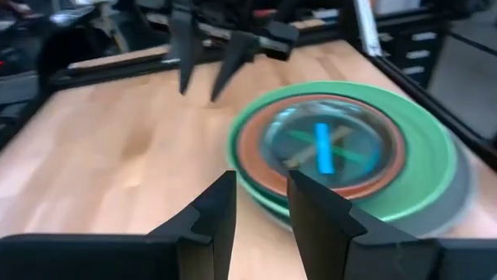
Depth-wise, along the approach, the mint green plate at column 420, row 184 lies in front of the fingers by 15 cm.
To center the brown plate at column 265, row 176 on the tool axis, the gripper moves 2 cm to the right and 9 cm down.
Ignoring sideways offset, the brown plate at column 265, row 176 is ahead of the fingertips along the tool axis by 17 cm.
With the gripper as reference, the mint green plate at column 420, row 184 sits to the right.
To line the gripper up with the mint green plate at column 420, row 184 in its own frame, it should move 18 cm to the right and 9 cm down.
